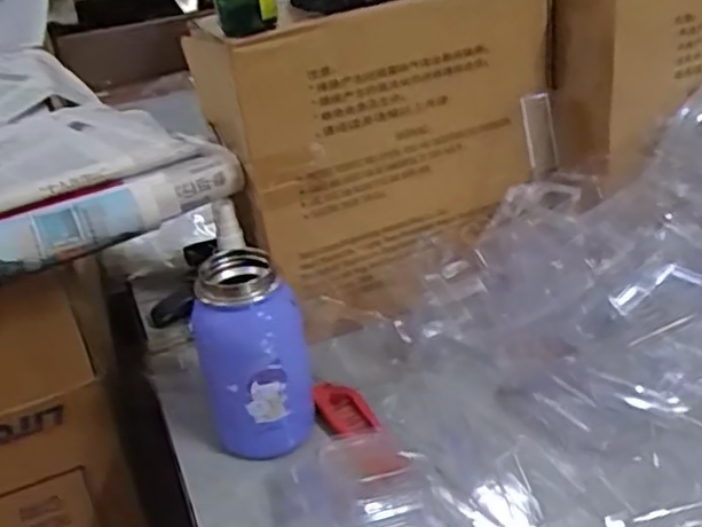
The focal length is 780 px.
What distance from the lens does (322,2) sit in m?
0.61

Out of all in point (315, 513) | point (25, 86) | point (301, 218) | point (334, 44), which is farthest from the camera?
point (25, 86)

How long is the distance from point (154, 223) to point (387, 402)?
234 mm

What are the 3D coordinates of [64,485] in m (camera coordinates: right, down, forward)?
(-0.269, 0.208, 0.740)

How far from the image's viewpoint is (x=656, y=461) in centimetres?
50.9

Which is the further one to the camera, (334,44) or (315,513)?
(334,44)

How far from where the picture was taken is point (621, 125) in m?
0.64

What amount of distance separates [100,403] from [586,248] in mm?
449

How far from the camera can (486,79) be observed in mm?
657

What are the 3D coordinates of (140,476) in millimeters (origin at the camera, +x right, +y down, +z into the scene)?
(-206, 207, 768)

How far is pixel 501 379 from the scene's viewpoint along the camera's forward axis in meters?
0.59

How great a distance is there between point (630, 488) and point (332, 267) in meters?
0.30

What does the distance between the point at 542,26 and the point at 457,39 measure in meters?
0.08

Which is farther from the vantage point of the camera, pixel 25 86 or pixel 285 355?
pixel 25 86

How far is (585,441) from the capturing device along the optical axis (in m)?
0.53

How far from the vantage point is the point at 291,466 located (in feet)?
1.82

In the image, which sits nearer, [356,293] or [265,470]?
[265,470]

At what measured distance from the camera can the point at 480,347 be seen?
24.11 inches

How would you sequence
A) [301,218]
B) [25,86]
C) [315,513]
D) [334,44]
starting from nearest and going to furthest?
[315,513], [334,44], [301,218], [25,86]

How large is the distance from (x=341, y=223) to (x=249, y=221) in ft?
0.26

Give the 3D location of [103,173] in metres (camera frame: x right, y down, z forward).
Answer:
(-0.187, -0.068, 0.595)

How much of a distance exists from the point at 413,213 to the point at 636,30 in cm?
23.4

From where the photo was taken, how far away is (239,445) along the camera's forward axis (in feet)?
1.85
